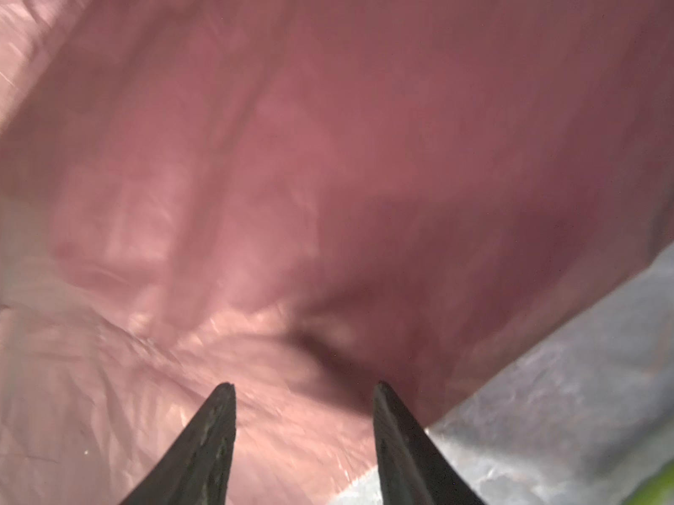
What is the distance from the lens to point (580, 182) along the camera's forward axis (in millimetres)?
109

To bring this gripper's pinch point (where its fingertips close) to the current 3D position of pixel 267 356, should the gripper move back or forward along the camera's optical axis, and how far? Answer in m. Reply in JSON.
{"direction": "forward", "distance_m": 0.033}

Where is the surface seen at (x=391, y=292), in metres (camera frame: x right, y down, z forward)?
(0.021, 0.015, 0.119)

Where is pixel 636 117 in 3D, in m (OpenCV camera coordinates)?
(0.099, -0.042, 0.106)

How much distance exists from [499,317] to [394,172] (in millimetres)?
65

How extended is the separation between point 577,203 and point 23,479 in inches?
12.21

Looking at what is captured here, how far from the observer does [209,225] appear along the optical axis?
0.13m

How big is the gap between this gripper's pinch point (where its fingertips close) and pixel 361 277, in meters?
0.05

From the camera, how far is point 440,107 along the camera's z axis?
113 millimetres

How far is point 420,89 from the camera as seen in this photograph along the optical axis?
0.11 m

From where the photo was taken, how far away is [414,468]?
0.07 meters

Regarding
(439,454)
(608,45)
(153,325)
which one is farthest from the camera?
(153,325)

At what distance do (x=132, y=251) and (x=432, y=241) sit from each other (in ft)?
0.47

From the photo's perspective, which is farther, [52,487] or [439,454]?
[52,487]

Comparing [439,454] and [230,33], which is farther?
[230,33]

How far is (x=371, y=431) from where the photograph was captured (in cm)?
12.3

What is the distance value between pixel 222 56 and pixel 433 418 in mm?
173

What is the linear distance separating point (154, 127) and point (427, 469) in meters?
0.17

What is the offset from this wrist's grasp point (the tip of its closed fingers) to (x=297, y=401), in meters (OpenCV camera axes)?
(-0.006, 0.015, 0.031)

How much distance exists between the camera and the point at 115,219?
0.448ft

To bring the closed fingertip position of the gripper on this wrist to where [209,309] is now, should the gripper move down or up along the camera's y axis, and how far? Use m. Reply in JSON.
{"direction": "up", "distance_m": 0.022}

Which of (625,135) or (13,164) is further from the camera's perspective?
(13,164)

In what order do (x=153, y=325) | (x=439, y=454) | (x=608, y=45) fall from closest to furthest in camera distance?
(x=439, y=454) → (x=608, y=45) → (x=153, y=325)

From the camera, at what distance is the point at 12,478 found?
0.15m

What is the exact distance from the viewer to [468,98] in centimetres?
11.2

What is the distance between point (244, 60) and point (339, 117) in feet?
0.17

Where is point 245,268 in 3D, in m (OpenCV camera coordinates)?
(-0.043, 0.007, 0.128)
